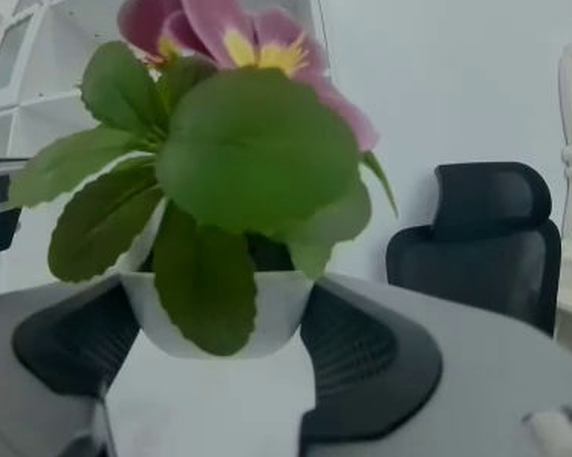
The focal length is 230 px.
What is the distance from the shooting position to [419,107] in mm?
517

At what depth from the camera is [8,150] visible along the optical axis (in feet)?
0.851

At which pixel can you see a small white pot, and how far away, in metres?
(282, 311), 0.081 metres

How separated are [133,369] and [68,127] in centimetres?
72.7

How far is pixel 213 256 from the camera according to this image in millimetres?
62

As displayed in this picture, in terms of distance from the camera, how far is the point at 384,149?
20.64 inches

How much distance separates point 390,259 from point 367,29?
573mm

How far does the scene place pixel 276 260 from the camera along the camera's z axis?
0.255 feet

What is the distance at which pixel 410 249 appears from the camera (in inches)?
20.16

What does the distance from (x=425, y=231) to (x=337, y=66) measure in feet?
1.306

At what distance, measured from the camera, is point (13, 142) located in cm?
26.3

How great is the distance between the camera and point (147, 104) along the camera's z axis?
5.0 cm

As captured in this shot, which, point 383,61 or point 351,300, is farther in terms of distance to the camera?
point 383,61

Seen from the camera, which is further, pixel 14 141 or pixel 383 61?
pixel 383 61

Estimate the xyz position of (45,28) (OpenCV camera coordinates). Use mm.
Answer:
(-588, -477, 223)

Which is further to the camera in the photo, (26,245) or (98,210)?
(26,245)

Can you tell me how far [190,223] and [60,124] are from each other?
0.712 m

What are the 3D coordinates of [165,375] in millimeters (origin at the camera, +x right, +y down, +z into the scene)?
(-286, 413, 549)
